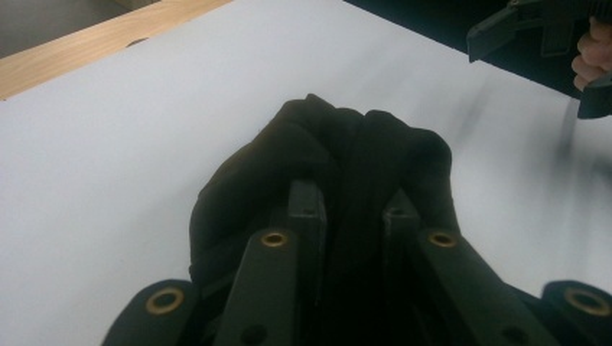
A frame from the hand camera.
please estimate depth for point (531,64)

About 40.7 centimeters

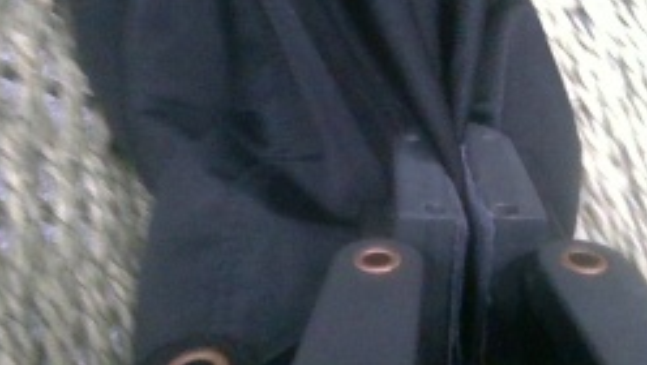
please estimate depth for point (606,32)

About 13.6 centimeters

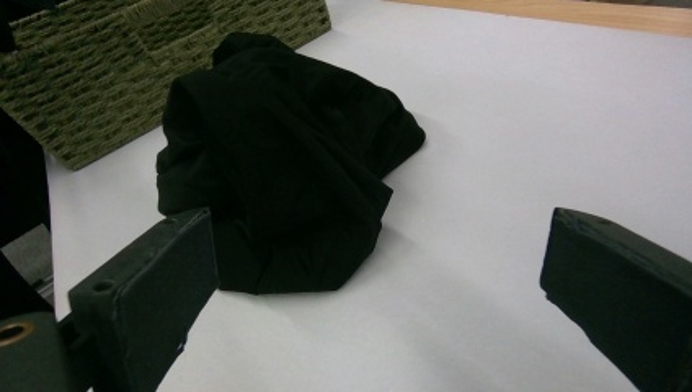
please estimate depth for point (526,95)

About 28.3 centimeters

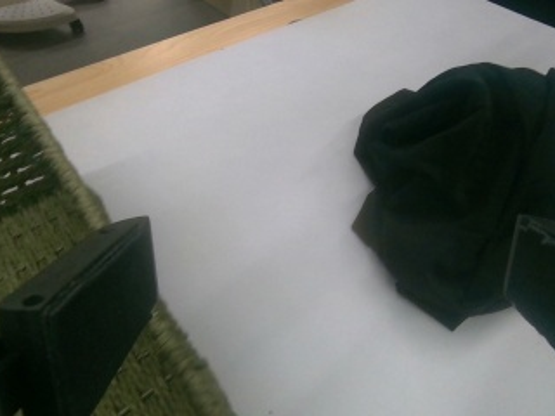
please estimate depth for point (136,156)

About 33.4 centimeters

